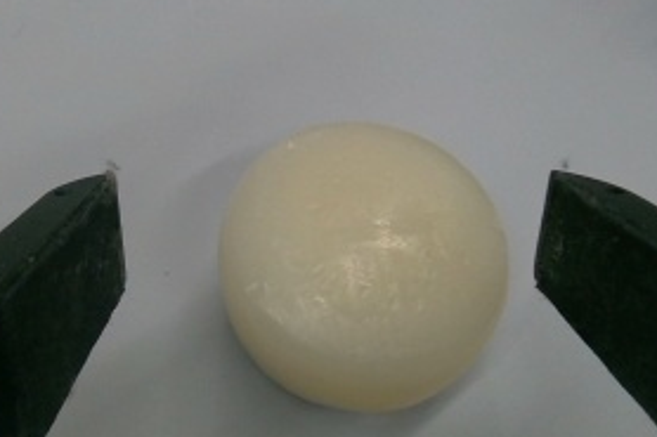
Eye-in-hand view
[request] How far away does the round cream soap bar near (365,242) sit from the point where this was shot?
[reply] Around 10.9cm.
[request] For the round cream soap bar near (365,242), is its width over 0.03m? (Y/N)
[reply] Y
